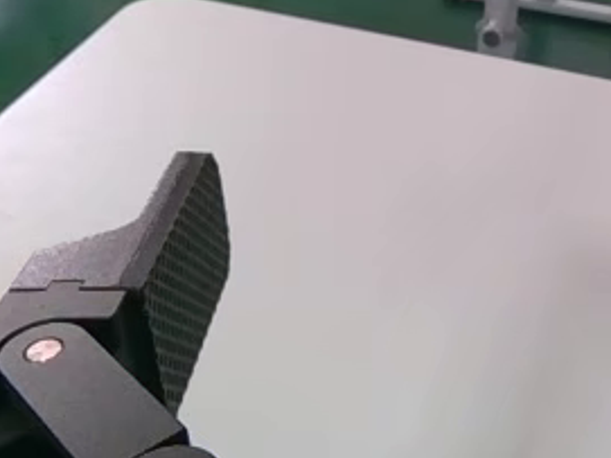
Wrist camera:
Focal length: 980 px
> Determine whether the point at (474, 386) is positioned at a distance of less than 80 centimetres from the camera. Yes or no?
yes
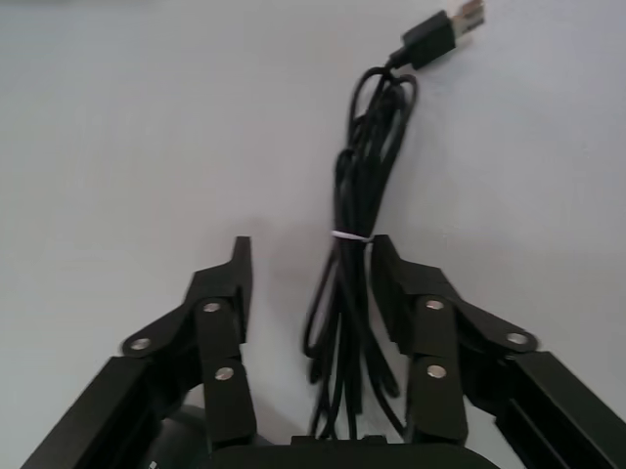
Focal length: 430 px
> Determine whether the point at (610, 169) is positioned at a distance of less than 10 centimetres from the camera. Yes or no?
no
